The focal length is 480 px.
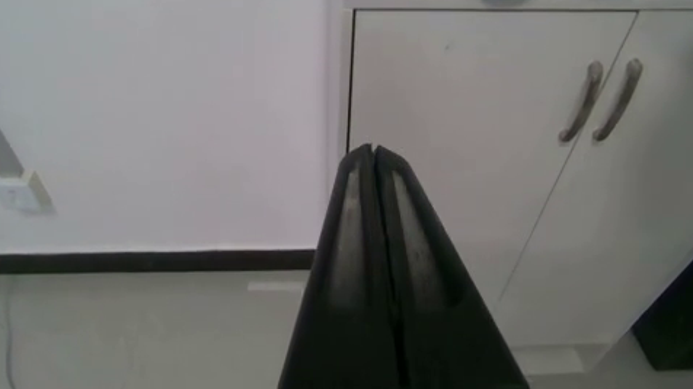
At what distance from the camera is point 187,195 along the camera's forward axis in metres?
0.980

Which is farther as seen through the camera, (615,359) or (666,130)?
(615,359)

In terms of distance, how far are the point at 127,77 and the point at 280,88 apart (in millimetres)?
257

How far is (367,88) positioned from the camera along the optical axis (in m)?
0.464

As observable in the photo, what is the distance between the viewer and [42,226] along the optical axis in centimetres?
101.1

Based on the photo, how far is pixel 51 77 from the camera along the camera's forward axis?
0.767m

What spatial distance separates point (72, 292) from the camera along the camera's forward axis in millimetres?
1096

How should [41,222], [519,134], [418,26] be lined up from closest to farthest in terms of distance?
[418,26]
[519,134]
[41,222]

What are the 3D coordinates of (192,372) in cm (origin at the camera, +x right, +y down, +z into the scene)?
(-33.1, 38.0, 100.8)

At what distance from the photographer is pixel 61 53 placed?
73.9 cm

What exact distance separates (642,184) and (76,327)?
1126mm

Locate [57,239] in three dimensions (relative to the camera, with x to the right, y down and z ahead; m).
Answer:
(-0.655, 0.102, 1.044)

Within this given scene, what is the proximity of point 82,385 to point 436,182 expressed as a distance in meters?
0.877

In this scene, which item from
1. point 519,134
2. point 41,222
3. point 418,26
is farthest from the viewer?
point 41,222

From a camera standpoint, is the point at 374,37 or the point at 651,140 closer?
the point at 374,37

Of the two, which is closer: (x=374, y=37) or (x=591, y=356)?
(x=374, y=37)

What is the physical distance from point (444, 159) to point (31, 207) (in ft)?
2.788

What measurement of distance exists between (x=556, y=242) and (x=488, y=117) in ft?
0.910

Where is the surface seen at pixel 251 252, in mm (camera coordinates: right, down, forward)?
(-228, 137, 1118)

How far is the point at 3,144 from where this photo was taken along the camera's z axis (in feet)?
2.772

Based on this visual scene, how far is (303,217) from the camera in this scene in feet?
3.447

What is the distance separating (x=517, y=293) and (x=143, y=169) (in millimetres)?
728

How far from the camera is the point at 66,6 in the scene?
688 millimetres
